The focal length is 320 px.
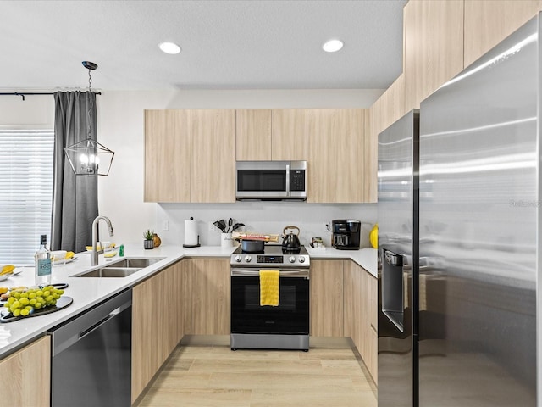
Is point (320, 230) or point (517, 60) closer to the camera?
point (517, 60)

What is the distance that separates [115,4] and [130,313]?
77.6 inches

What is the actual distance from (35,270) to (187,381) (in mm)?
1370

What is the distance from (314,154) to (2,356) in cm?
277

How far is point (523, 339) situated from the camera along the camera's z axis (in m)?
0.65

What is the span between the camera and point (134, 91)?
12.0ft

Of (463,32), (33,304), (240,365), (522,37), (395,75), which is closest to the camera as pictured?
(522,37)

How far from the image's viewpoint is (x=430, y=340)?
1.06 m

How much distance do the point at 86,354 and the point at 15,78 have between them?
325 centimetres

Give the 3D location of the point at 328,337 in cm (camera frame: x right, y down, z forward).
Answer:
(55, 129, 307)

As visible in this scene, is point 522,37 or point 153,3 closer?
point 522,37

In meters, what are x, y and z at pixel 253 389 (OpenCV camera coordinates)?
(-0.13, 1.37, 2.35)

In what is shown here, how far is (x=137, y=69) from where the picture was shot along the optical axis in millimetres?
3066

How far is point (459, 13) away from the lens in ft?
3.41

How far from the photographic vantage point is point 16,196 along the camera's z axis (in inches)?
145

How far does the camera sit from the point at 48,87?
355cm

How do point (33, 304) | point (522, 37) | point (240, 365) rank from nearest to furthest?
point (522, 37) < point (33, 304) < point (240, 365)

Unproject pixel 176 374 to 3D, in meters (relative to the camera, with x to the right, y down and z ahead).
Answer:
(-0.76, 1.37, 2.55)

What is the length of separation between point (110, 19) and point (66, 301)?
6.25 feet

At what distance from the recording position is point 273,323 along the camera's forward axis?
115 inches

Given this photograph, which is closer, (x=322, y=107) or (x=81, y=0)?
(x=81, y=0)

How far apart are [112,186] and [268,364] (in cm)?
258

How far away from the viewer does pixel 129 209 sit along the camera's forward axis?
368 centimetres
